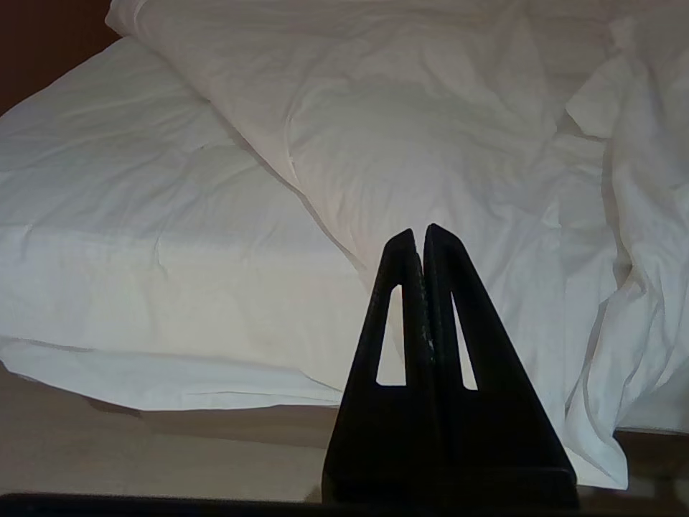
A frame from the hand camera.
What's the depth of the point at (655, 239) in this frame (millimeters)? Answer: 348 millimeters
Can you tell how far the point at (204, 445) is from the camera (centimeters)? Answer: 95 centimeters
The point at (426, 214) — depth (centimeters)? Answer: 38 centimeters
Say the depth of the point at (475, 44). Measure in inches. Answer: 23 inches
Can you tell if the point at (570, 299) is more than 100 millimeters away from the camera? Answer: Yes
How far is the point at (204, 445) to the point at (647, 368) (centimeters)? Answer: 85 centimeters
